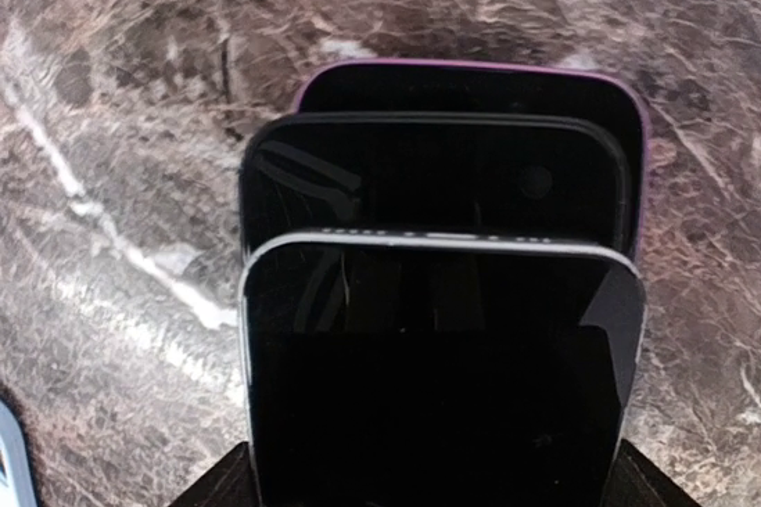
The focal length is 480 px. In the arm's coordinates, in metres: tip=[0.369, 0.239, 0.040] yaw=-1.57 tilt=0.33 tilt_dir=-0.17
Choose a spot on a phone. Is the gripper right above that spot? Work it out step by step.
Phone: pixel (438, 377)
Where the gripper would land: (432, 471)
Offset right in the image ~ 0.001 m
Offset up in the image ~ 0.030 m
Image right, in the arm's axes = (cos(yaw), sin(yaw)) = (cos(-1.57), sin(-1.57)) = (0.001, -1.000)
Image up, in the arm's axes = (-sin(yaw), cos(yaw)) = (1.000, 0.001)
Move = offset right * image right + offset up * image up = 0.001 * (0.001, -1.000) + 0.030 * (1.000, 0.001) = (0.030, -0.001) m
Goal = tip + move = (0.369, 0.239) + (0.030, -0.001) = (0.399, 0.238) m
Length of the move = sqrt(0.030**2 + (-0.001)**2) = 0.030 m
Lined up (within 0.02 m)? 0.030 >= 0.02, so no
